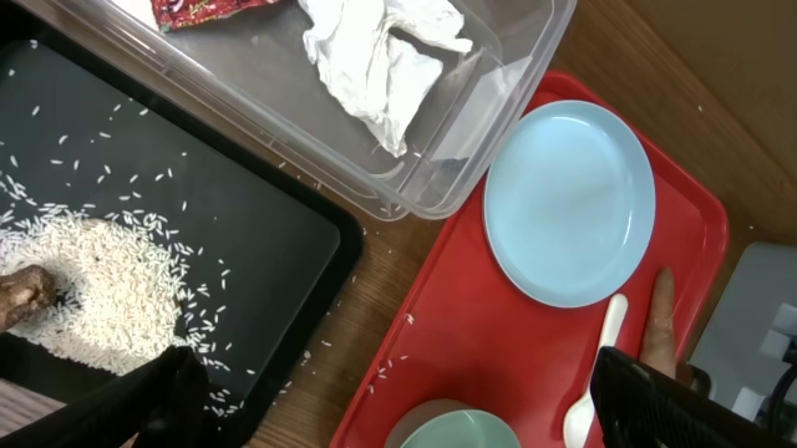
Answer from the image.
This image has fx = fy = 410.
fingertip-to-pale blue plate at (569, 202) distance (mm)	327
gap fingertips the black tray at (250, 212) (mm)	233
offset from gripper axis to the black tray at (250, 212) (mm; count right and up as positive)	[-109, -50]
